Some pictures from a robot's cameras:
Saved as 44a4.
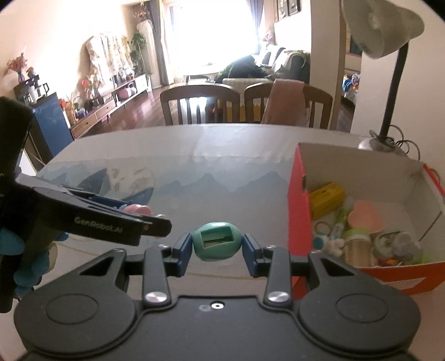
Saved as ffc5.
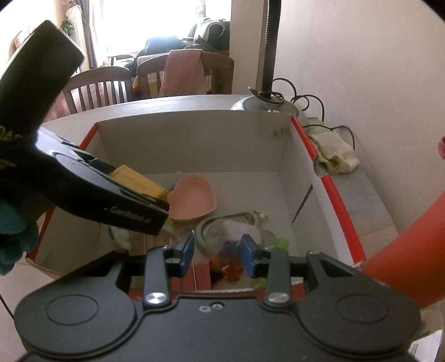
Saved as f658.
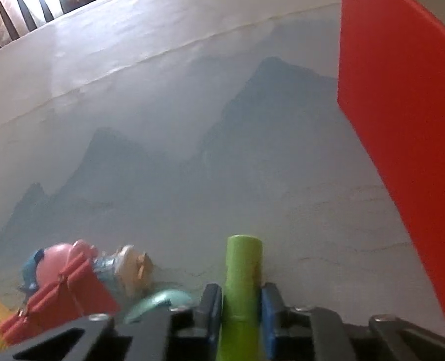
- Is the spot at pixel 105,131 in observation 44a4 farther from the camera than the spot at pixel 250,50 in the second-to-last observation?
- yes
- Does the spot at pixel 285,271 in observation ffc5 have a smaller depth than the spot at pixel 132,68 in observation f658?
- yes
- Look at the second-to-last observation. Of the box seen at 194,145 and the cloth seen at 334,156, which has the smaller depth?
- the box
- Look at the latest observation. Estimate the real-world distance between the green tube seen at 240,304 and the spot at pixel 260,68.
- 0.191 m
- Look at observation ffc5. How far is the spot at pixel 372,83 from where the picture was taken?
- 0.312 m
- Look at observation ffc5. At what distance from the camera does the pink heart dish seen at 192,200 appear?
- 0.263 m
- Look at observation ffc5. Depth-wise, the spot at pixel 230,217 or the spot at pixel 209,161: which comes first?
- the spot at pixel 230,217
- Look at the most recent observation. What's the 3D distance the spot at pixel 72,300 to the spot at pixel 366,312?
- 0.132 m
